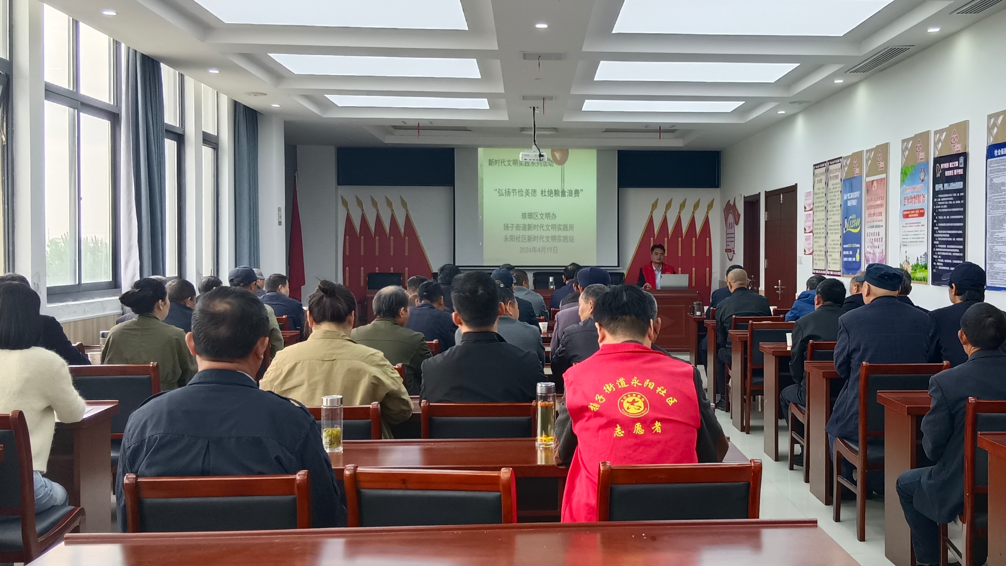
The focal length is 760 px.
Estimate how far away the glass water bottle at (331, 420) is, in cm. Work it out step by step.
Opposite edges: (331, 394), (331, 452)
Physical size ≈ 17.4 cm
Size in the image = 452 − 394 = 58 px
Depth = focal length × physical size ÷ size in the image = 760 × 17.4 ÷ 58 = 228.0 cm
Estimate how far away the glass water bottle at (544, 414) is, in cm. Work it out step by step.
Opposite edges: (546, 381), (545, 448)
Physical size ≈ 20.3 cm
Size in the image = √((546 − 545)² + (448 − 381)²) = 67 px
Depth = focal length × physical size ÷ size in the image = 760 × 20.3 ÷ 67 = 230.3 cm
